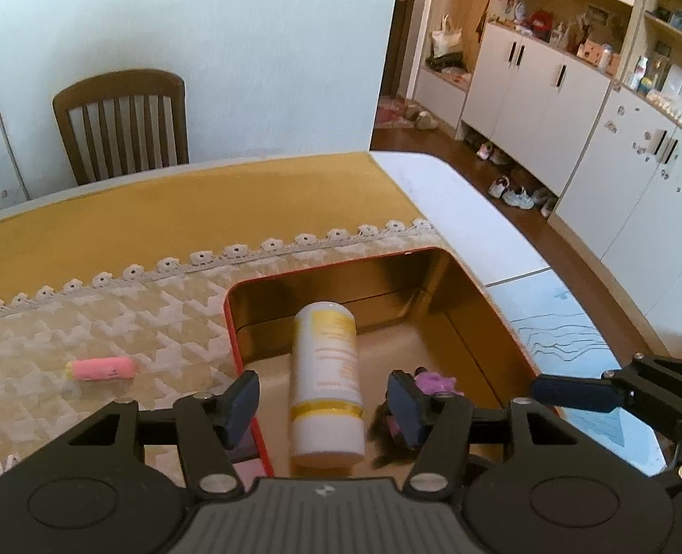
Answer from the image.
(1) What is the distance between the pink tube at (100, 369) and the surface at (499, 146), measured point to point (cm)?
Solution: 247.7 cm.
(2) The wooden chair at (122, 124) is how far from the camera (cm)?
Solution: 85.7 cm.
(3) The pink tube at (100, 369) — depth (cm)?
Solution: 22.4 cm.
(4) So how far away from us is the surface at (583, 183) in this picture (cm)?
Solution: 159.8 cm.
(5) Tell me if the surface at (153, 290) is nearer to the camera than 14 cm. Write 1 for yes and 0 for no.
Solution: 0
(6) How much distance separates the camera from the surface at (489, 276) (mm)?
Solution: 377 mm.
